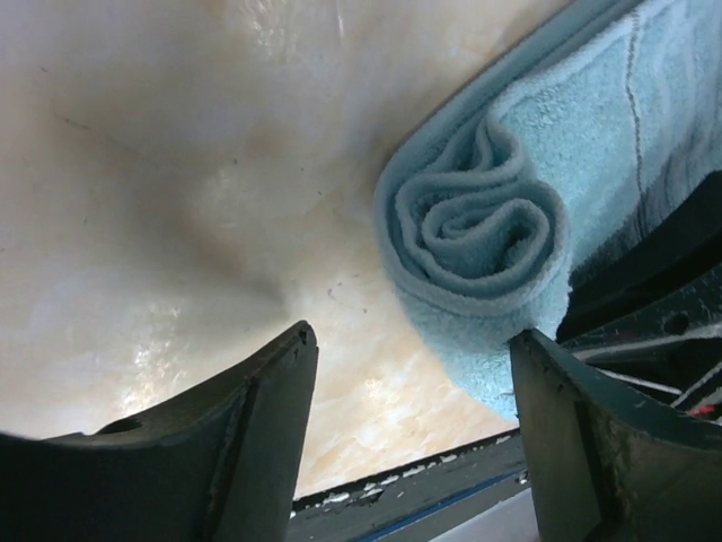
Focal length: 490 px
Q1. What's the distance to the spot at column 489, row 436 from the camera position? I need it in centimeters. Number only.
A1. 34.3

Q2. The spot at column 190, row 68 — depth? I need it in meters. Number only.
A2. 0.099

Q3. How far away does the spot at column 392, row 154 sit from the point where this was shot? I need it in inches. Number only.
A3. 5.4

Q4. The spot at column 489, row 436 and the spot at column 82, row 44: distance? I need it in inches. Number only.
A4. 13.0

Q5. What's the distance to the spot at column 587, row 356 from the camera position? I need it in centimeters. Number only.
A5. 18.7

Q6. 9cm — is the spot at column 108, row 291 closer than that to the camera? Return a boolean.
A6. false

